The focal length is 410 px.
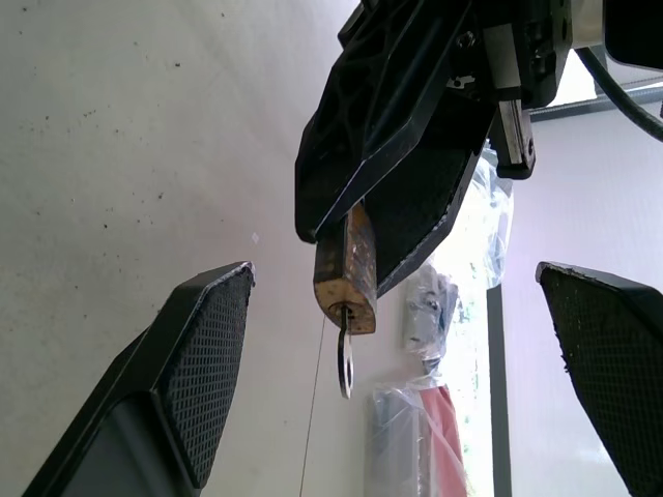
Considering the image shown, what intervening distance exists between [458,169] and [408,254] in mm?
32

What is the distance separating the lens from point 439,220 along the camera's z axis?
112mm

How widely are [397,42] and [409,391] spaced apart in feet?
1.185

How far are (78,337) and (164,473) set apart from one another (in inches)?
3.92

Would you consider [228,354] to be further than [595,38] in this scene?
No

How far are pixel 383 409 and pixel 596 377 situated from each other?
313 mm

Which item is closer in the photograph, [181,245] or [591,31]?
[591,31]

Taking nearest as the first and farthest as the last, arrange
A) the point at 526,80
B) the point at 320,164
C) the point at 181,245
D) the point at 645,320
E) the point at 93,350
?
1. the point at 645,320
2. the point at 320,164
3. the point at 526,80
4. the point at 93,350
5. the point at 181,245

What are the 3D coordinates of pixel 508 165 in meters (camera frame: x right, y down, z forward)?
(0.068, -0.031, 0.152)

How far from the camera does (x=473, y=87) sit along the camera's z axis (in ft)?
0.395

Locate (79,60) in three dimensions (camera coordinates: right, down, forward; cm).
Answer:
(-9.0, -6.9, 14.8)

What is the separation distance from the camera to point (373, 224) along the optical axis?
0.371 feet

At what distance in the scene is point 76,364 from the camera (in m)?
0.138

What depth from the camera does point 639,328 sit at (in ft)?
0.215

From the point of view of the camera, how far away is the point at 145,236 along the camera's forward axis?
0.564 feet

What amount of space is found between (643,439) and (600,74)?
12.2 centimetres

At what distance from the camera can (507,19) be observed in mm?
97

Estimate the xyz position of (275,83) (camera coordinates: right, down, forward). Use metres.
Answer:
(-0.035, -0.112, 0.278)

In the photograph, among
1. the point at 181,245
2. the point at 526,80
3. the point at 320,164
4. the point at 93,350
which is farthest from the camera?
the point at 181,245

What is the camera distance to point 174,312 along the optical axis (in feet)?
0.226

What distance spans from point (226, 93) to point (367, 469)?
315 millimetres

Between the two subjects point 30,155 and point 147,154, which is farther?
point 147,154

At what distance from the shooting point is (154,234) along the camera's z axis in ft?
0.580
